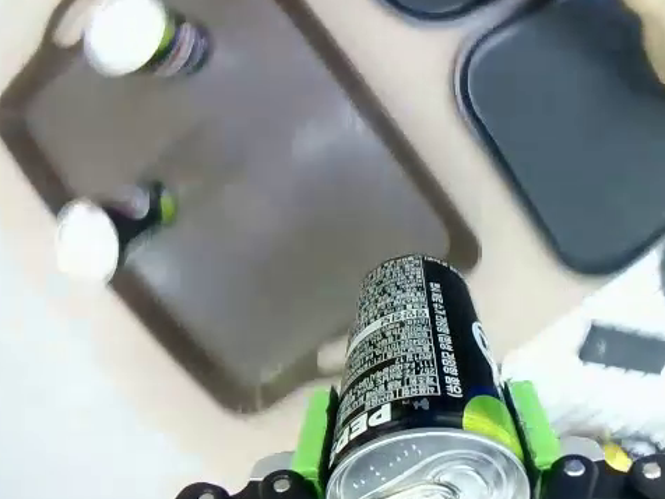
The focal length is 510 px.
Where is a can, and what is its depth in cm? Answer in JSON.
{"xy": [426, 485], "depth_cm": 10.6}
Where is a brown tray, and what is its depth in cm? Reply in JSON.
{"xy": [299, 185], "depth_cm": 40.7}
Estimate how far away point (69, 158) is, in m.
0.375
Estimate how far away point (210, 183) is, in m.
0.398
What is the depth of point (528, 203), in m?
0.431
